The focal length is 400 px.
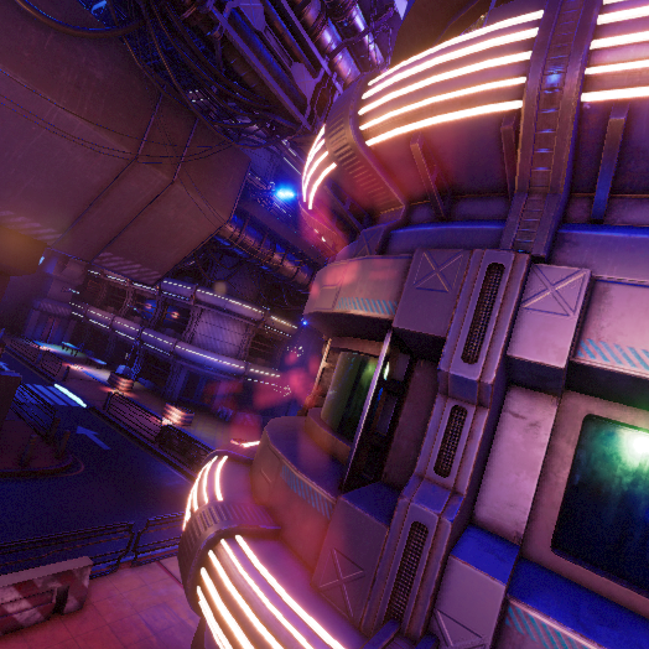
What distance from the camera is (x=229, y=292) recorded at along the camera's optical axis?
104ft

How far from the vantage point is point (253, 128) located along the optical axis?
38647 mm

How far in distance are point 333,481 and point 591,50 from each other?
3892mm

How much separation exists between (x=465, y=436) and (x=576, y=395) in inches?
42.8

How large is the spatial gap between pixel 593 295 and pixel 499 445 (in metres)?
1.40

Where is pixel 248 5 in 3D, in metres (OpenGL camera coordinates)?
(-2.10, 8.75, -10.80)

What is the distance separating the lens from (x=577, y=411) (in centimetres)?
328

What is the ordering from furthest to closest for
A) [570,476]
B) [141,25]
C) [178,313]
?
[178,313], [141,25], [570,476]

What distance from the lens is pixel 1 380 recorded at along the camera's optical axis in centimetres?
1322

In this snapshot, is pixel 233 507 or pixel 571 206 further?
pixel 233 507

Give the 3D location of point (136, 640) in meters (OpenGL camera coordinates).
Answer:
(-3.80, -6.40, -7.94)

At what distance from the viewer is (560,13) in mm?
2708

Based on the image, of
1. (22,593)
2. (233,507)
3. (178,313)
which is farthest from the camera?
(178,313)

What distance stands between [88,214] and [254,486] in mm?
12821

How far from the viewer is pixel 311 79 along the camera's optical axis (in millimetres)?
13390

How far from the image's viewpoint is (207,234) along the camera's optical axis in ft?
53.5

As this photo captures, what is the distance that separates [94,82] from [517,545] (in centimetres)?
1428

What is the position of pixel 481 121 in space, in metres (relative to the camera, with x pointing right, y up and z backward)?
(1.25, 1.62, -3.21)

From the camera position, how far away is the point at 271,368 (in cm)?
3552

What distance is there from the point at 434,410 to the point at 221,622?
2355 millimetres

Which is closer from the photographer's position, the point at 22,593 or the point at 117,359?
the point at 22,593

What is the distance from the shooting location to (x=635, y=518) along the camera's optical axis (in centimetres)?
308

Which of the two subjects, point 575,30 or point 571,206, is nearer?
point 575,30
